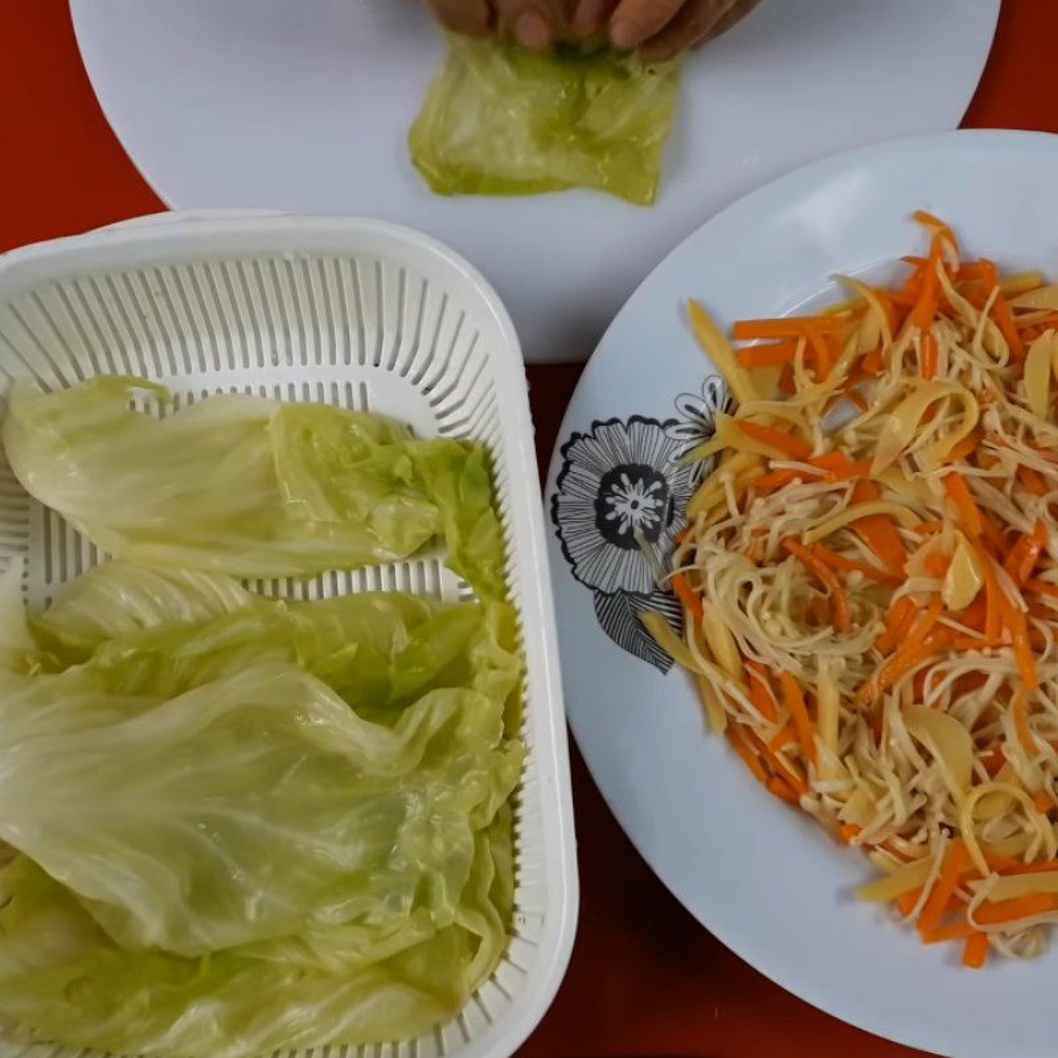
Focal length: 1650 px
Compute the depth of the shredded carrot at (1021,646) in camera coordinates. Approximately 17.1 in.
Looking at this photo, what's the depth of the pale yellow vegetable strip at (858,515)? Approximately 17.6 in.
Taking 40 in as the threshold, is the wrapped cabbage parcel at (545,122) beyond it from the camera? No.
